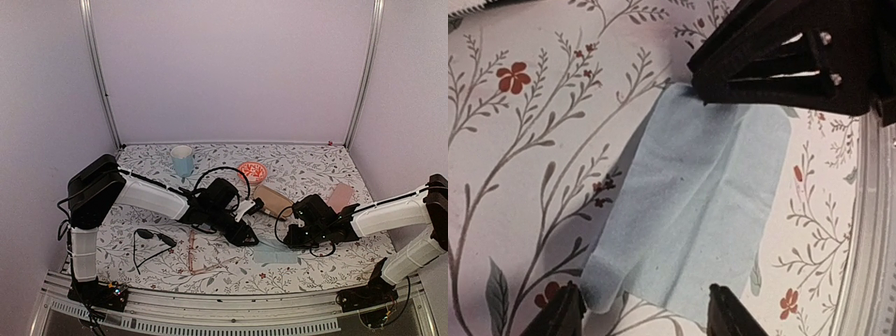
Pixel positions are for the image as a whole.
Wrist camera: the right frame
how far from the cloth at (702, 201) are the gripper tips right now
Measure in centimeters. Digits only. 6.3
